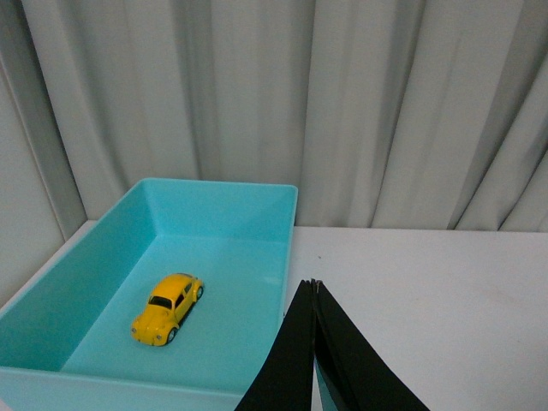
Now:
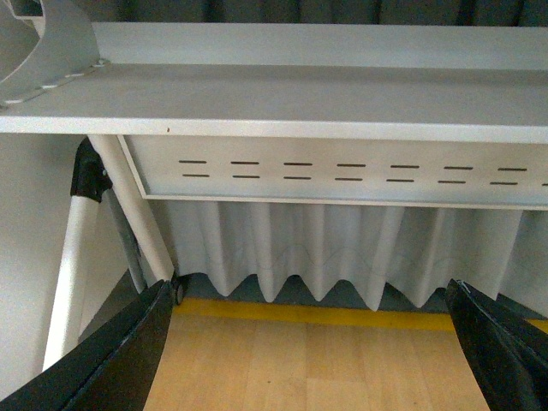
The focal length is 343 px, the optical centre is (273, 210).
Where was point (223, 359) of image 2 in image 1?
hidden
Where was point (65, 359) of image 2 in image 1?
on the gripper
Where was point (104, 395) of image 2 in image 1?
on the gripper
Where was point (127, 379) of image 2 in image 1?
on the gripper
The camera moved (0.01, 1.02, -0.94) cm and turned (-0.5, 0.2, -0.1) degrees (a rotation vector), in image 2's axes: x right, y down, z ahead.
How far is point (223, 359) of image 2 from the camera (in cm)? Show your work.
Same point in image 1: hidden, so can't triangulate
Depth by eye ≈ 70.4 cm
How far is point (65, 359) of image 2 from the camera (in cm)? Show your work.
Same point in image 1: it moves with the camera, so can't triangulate
Depth by eye ≈ 6.8 cm
